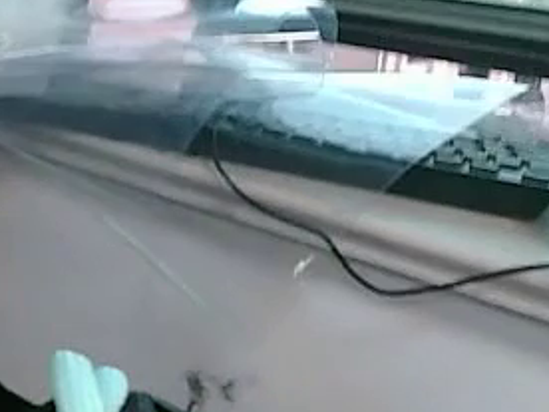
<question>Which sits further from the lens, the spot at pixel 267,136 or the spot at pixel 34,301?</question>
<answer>The spot at pixel 34,301</answer>
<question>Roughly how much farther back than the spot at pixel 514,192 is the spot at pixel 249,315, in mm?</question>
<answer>86mm</answer>
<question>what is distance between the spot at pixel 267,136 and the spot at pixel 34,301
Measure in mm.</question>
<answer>255mm</answer>
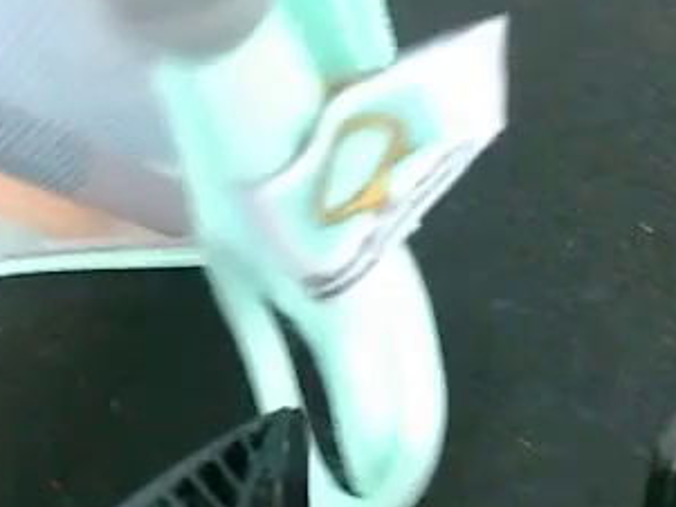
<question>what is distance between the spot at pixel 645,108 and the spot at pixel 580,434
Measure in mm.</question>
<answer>103mm</answer>
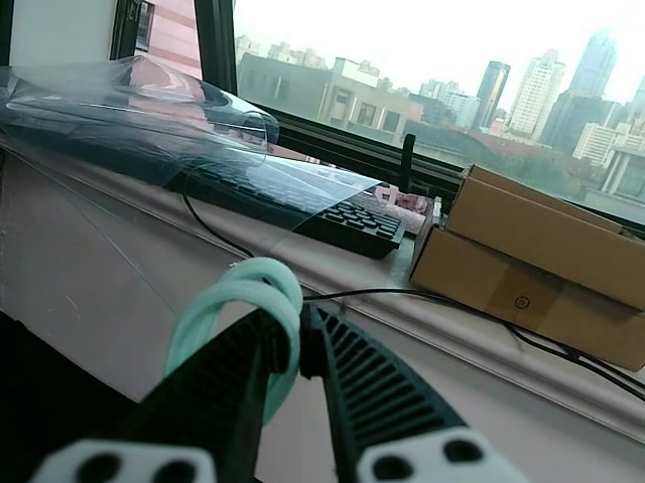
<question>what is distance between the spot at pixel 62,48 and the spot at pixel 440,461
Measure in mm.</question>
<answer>611mm</answer>
